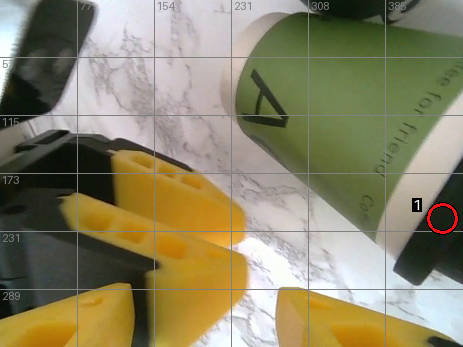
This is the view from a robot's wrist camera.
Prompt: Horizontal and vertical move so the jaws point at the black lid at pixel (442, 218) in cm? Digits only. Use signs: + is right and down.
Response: 5.9, -2.4

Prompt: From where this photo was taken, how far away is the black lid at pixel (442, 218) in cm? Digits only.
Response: 8.7

